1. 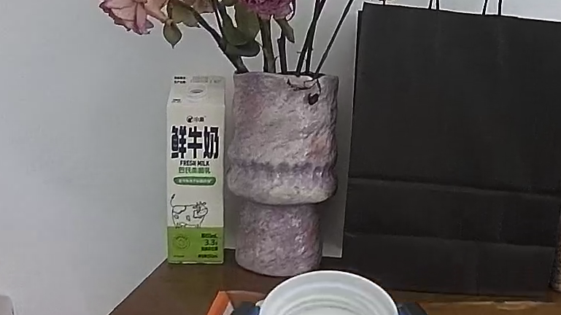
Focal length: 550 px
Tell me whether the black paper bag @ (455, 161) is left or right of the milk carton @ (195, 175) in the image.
right

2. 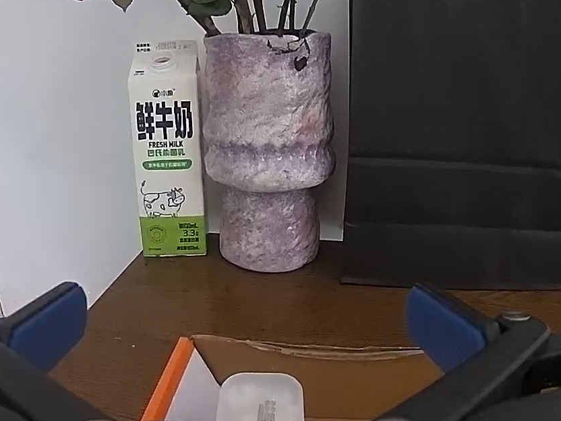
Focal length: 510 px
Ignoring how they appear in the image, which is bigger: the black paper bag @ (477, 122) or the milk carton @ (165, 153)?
the black paper bag

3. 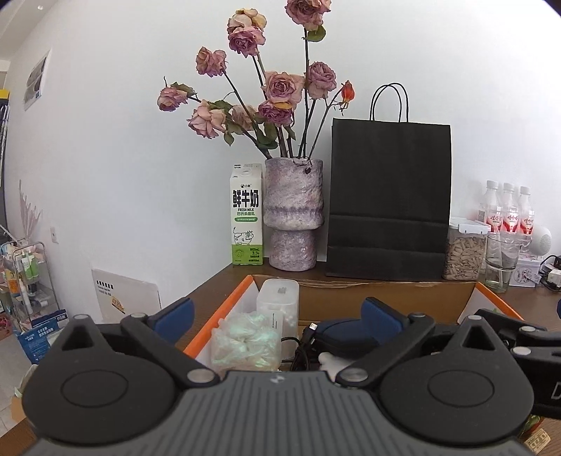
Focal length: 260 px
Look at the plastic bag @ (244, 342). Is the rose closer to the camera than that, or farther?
farther

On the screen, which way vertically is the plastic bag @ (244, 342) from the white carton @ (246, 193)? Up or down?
down

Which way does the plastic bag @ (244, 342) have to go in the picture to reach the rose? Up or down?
up

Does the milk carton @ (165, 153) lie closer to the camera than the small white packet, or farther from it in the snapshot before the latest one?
farther

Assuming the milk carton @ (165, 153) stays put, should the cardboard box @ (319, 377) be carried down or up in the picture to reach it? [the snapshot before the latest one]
up

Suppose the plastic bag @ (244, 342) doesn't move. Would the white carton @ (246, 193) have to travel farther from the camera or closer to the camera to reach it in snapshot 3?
closer

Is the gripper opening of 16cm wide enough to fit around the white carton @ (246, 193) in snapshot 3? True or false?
true

